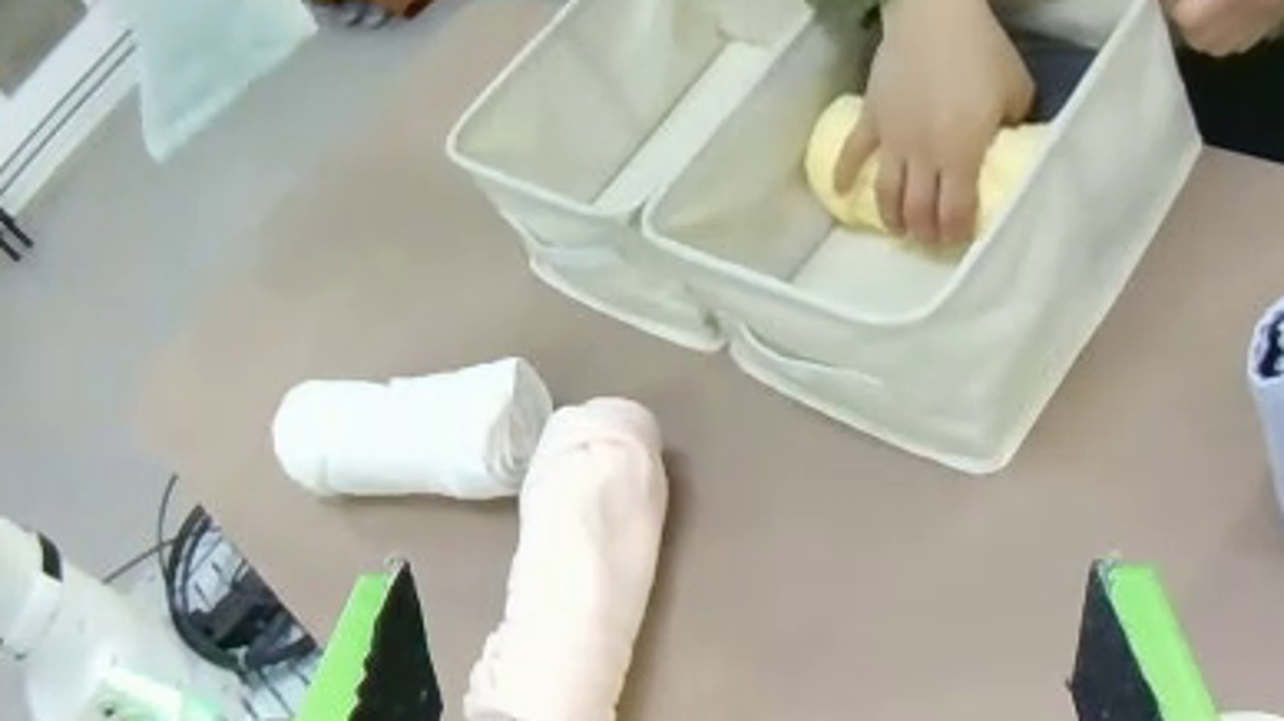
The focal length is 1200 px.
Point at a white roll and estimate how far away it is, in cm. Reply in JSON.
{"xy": [455, 431], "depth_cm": 76.3}
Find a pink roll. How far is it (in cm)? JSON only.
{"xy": [544, 689], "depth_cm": 60.2}
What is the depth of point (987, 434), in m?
0.637
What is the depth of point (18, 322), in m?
3.319
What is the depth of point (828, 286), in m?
0.795
